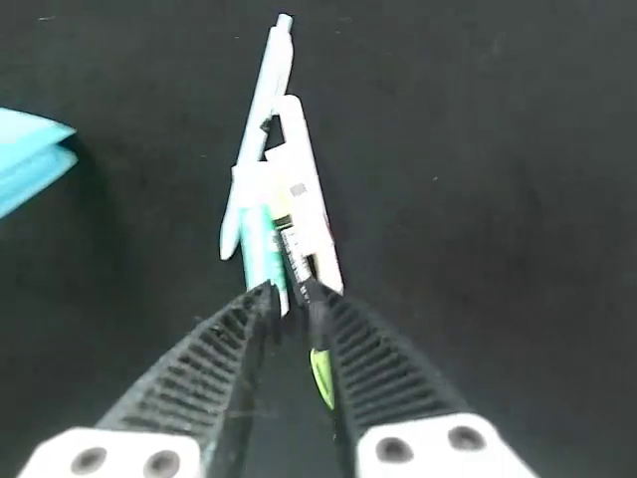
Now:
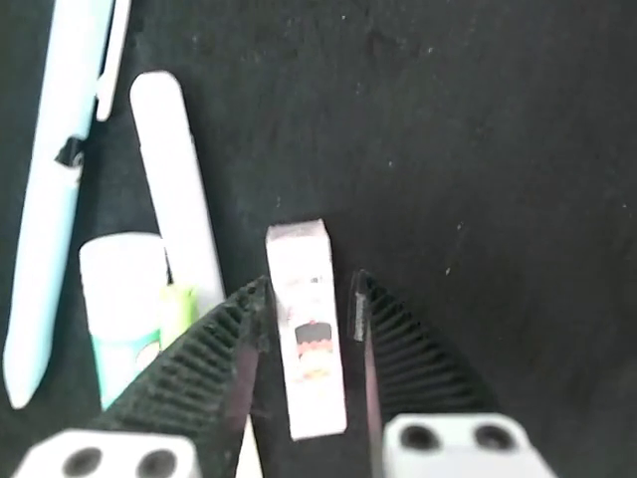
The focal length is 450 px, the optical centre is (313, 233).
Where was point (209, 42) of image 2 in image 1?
[319, 79]
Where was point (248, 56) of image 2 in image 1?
[336, 83]
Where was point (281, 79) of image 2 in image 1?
[351, 91]
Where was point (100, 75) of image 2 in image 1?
[274, 95]
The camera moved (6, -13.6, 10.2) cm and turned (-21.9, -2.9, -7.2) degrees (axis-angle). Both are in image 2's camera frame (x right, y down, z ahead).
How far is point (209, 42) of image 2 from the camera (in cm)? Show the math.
Same point in image 1: (319, 79)
Lens distortion: small
Without the rotation = (319, 79) rotated by (21.9, 2.9, 7.2) degrees = (383, -151)
Shift in y = -151 - 42 = -193 px
Pixels from centre = -151 - 233 = -384 px
Depth = (focal length × move down - pixels from centre × move ahead) / shift = (450 × (-13.6) - (-384) × 10.2) / (-193) = (-6120 - (-3916.8)) / (-193) = -2203.2 / (-193) = 11.4 cm
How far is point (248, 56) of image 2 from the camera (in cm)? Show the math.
Same point in image 1: (336, 83)
Lens distortion: small
Without the rotation = (336, 83) rotated by (21.9, 2.9, 7.2) degrees = (404, -143)
Shift in y = -143 - 56 = -199 px
Pixels from centre = -143 - 233 = -376 px
Depth = (focal length × move down - pixels from centre × move ahead) / shift = (450 × (-13.6) - (-376) × 10.2) / (-199) = (-6120 - (-3835.2)) / (-199) = -2284.8 / (-199) = 11.5 cm
